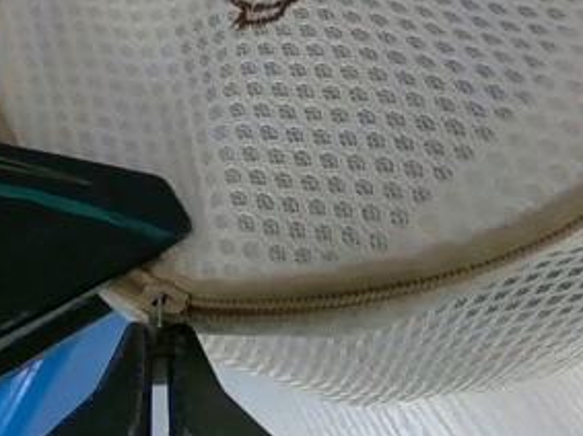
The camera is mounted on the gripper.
**Question:** Between point <42, 157> and the bag at <402, 44>, how far is it?
**Answer:** About 0.068 m.

**Question:** Depth reading at the bag at <402, 44>?
**Answer:** About 0.150 m.

**Question:** depth of point <425, 50>
**Answer:** About 0.149 m.

**Question:** From where this photo was taken, how far away is point <268, 276>?
**Answer:** About 0.137 m.

**Question:** how far point <155, 272> from point <268, 276>
**Answer:** About 0.020 m.

**Question:** How far does point <155, 272> lie from the point of view of this shot?
**Answer:** About 0.141 m.

